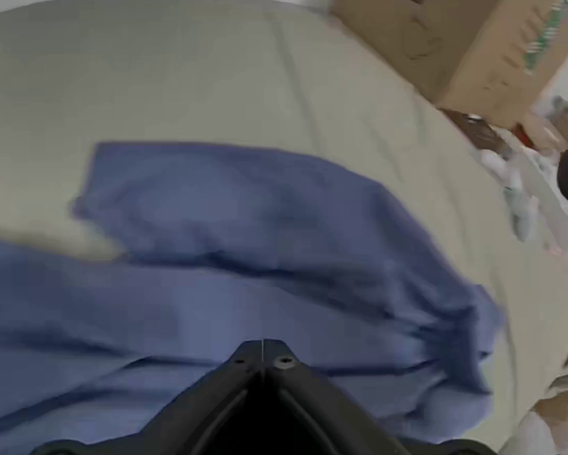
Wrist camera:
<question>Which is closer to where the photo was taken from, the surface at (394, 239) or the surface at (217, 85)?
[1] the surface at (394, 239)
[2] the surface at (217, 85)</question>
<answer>1</answer>
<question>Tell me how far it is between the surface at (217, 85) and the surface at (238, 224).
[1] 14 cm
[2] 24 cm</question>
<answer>2</answer>
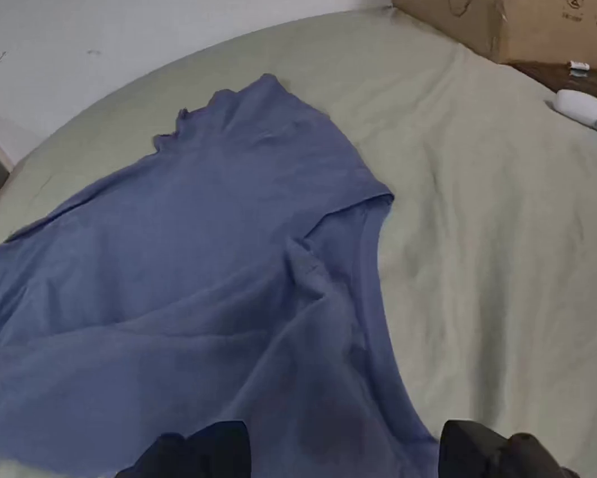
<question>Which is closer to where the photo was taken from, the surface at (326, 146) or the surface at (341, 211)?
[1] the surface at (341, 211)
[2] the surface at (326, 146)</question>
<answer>1</answer>
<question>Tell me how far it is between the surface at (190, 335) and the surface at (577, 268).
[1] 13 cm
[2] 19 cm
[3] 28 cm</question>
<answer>3</answer>
